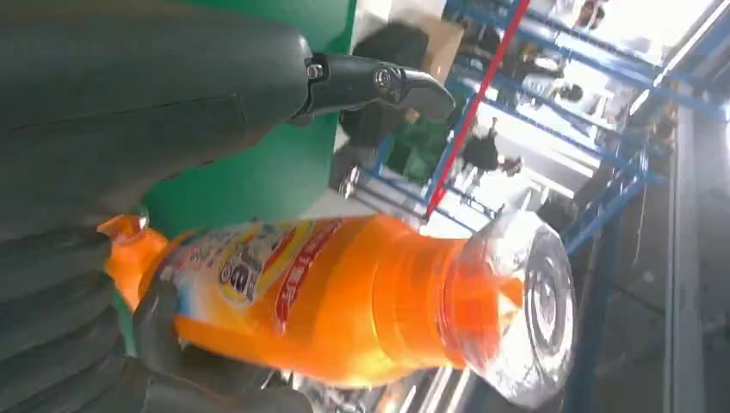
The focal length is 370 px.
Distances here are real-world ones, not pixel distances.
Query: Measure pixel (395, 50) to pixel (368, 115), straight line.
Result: 16.2 cm.
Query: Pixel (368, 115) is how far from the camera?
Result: 90.3 cm.
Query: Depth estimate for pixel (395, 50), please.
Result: 84.5 cm.
